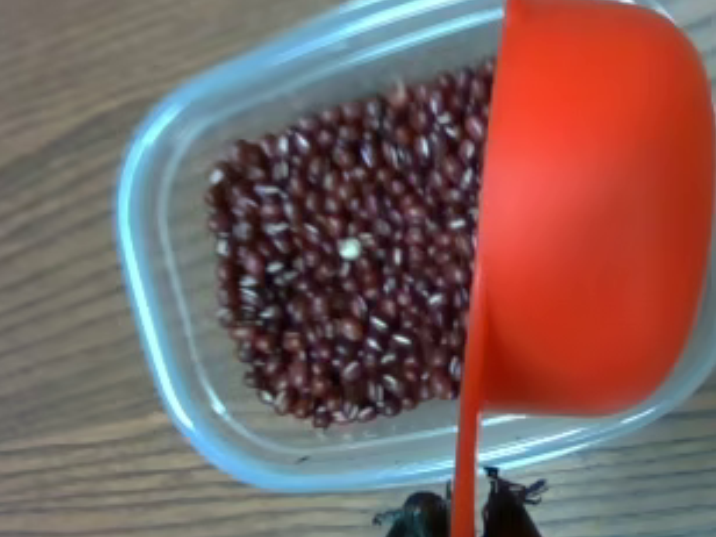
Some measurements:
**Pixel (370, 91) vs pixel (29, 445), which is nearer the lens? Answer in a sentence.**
Of pixel (370, 91) and pixel (29, 445), the camera is closer to pixel (370, 91).

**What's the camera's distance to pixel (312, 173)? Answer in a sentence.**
The z-distance from the camera to pixel (312, 173) is 9.1 inches.

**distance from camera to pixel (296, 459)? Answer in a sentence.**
The estimated depth of pixel (296, 459) from the camera is 8.2 inches.

